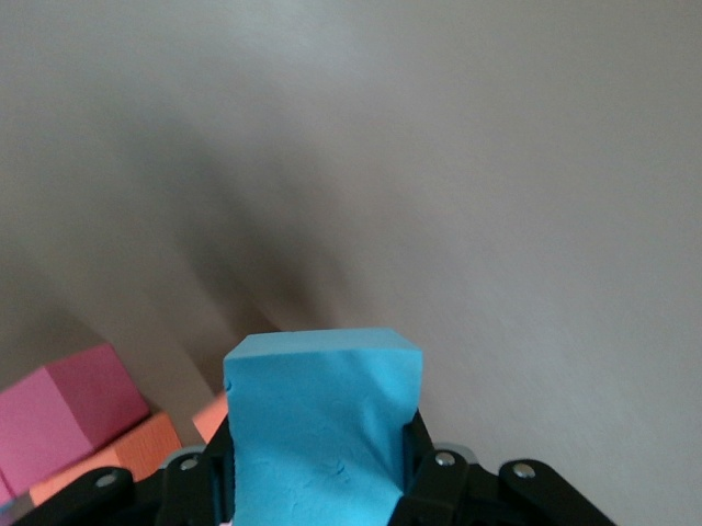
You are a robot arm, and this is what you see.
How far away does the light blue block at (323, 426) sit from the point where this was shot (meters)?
0.129 metres

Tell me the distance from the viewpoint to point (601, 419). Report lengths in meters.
0.282 metres

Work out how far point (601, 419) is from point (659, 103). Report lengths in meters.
0.212 metres

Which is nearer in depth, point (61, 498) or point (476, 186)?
point (61, 498)

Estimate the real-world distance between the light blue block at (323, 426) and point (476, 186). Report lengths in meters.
0.209 metres

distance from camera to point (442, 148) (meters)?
0.288 metres

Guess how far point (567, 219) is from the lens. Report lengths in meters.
0.282 metres

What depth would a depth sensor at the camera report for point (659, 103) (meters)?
0.276 metres

